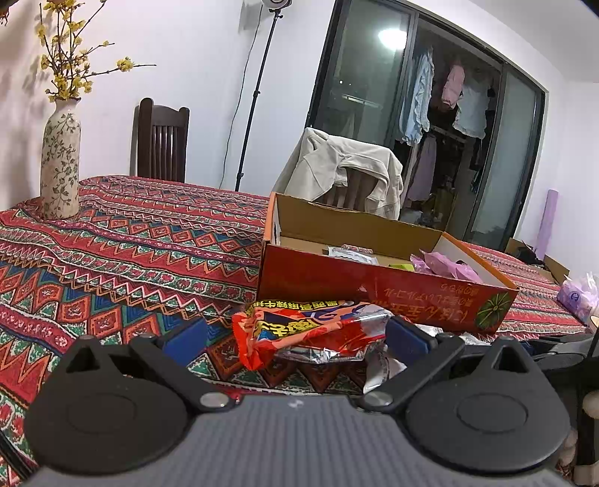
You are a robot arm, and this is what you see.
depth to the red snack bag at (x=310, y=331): 180 millimetres
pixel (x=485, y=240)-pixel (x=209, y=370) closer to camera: Pixel (x=209, y=370)
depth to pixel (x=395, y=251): 493 millimetres
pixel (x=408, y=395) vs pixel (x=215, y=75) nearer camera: Pixel (x=408, y=395)
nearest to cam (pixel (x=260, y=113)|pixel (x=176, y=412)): Pixel (x=176, y=412)
